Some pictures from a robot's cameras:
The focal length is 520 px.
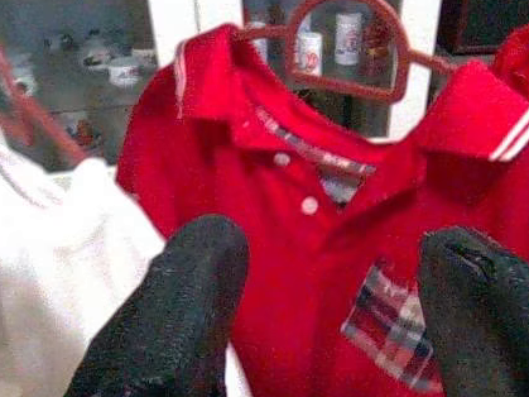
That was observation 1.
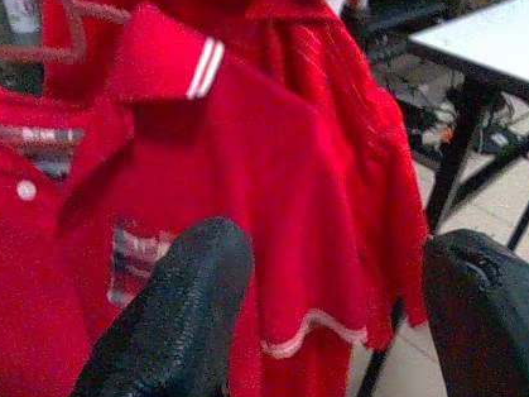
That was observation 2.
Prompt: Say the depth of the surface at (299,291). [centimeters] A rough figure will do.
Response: Estimated at 38 cm.

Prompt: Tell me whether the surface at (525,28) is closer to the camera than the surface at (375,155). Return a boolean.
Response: False

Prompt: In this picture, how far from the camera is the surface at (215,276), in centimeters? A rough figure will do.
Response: 8 cm or so.

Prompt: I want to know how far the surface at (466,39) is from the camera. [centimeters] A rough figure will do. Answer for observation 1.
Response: That's 87 cm.

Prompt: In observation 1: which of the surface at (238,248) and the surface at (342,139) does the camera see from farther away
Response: the surface at (342,139)

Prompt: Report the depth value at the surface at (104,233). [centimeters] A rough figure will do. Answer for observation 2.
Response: It's about 35 cm away.

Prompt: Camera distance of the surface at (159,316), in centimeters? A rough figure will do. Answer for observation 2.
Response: It's roughly 7 cm from the lens.

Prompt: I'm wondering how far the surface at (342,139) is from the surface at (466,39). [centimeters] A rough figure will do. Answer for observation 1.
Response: About 63 cm.

